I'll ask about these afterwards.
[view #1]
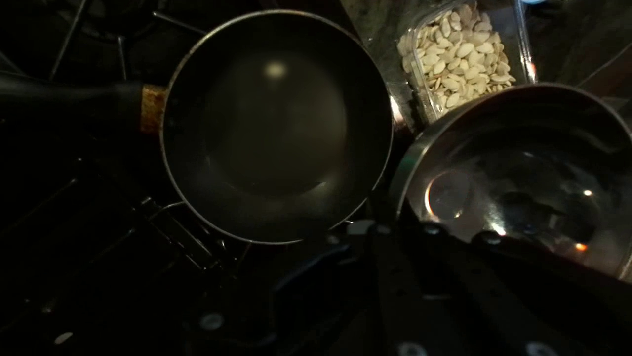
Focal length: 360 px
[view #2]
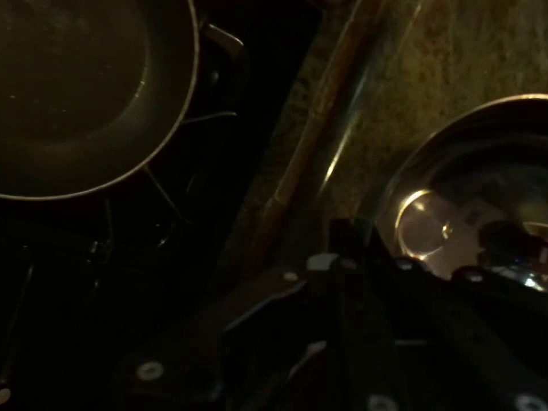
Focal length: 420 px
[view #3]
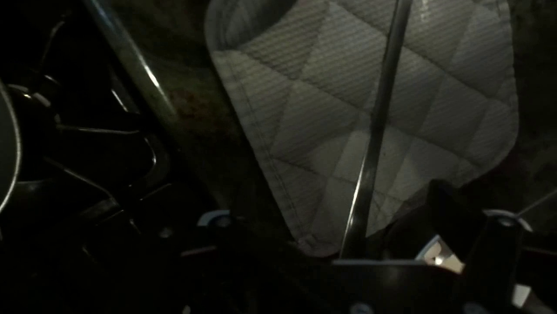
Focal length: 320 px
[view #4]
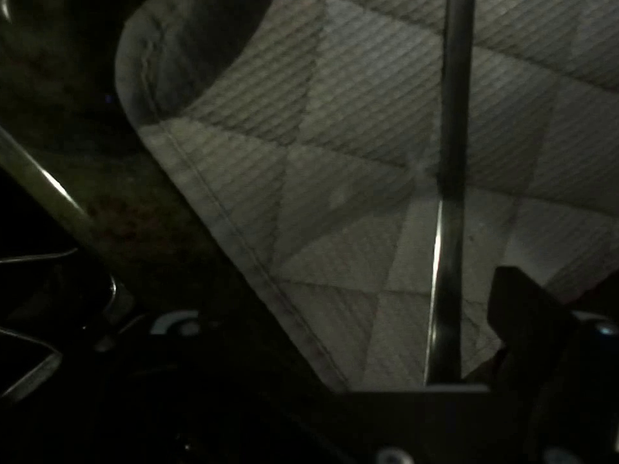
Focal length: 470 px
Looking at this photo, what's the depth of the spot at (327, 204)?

18.1 cm

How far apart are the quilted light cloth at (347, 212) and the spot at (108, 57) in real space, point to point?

10.1 cm

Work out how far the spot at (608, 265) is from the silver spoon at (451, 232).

8.9 cm

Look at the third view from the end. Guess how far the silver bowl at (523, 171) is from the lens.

18.2 cm

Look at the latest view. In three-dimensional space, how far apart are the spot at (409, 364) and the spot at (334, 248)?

6.7 cm

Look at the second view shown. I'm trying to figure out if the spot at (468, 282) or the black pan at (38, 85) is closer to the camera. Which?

The spot at (468, 282)

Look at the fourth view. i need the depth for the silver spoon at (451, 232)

20.1 cm

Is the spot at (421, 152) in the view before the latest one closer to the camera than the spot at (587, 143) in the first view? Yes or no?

No

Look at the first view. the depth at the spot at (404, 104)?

44.4 cm

